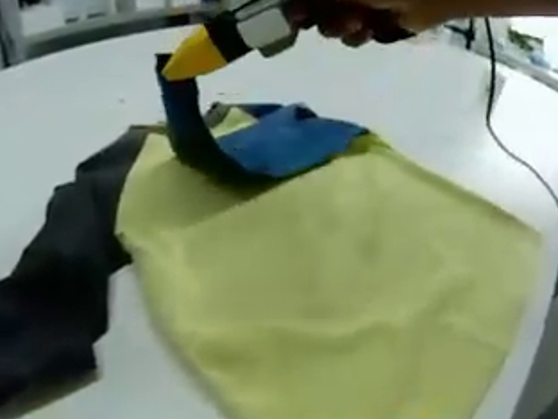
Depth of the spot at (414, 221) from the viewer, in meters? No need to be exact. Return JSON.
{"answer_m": 0.34}
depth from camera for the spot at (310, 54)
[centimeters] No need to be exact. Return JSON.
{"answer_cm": 89}
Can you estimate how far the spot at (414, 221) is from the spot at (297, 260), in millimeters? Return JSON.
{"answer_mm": 133}
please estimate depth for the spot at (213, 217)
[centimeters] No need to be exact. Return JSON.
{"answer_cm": 31}
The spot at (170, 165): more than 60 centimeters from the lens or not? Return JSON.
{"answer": false}
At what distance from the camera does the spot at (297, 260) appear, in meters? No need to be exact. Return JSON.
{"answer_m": 0.28}
